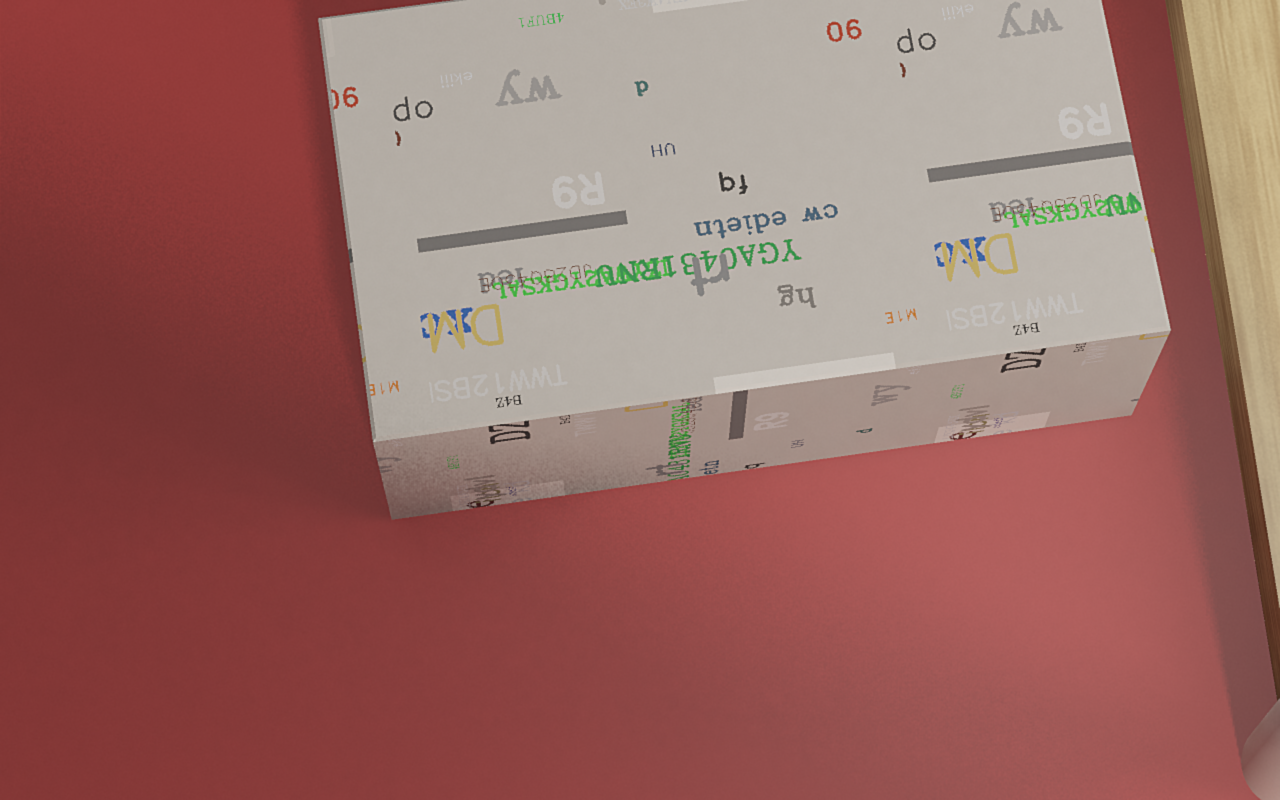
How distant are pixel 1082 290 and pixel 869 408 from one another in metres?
0.05

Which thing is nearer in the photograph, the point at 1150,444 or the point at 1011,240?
the point at 1011,240

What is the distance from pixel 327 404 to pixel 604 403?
0.09 metres

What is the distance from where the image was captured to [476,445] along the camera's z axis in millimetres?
707

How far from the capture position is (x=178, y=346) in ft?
2.50

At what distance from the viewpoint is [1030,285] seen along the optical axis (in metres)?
0.70

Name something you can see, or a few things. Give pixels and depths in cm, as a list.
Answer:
- box (730,234): 70.9 cm

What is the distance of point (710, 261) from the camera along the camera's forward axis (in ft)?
2.32

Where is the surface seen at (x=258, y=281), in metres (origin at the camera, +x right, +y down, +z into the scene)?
(-0.088, -0.027, 0.768)

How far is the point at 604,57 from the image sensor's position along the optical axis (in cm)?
72.2

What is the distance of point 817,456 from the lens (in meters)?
0.75

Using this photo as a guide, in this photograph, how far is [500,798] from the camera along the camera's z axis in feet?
2.40

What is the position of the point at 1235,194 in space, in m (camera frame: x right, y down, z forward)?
(0.135, -0.047, 0.757)

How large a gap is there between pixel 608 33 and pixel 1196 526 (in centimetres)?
17.3

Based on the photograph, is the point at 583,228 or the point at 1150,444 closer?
the point at 583,228

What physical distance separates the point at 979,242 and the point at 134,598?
0.20 metres

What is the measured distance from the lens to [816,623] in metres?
0.74
